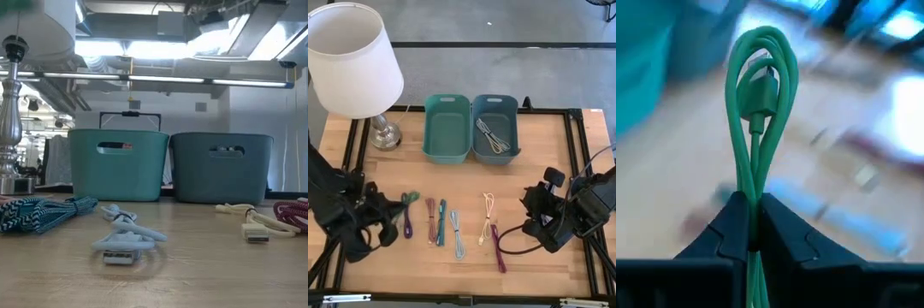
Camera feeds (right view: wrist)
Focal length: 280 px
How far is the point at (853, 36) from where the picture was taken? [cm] It's 69 centimeters away.
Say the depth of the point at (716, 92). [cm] Its depth is about 47 centimeters.
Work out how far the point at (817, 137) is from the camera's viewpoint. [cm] About 46 centimeters from the camera.
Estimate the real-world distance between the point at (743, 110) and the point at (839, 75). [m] 0.54 meters or so.
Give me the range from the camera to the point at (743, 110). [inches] Depth: 4 inches.
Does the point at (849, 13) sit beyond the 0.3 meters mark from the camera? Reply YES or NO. YES
